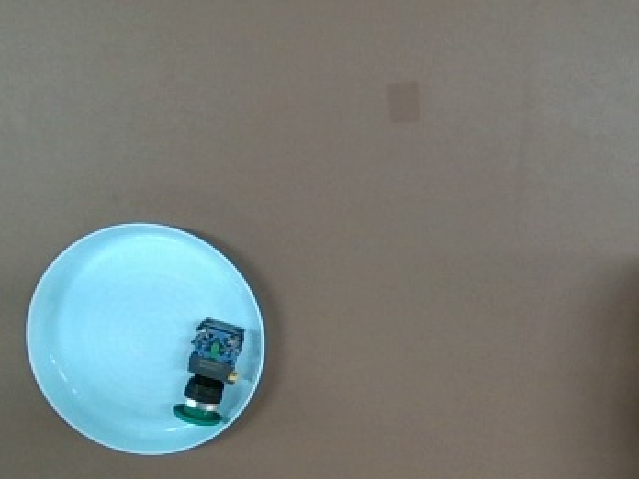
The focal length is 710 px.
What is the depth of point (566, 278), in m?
0.571
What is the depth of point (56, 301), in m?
0.559
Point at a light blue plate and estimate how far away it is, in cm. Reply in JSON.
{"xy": [122, 300], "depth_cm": 56.6}
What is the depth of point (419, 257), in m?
0.566
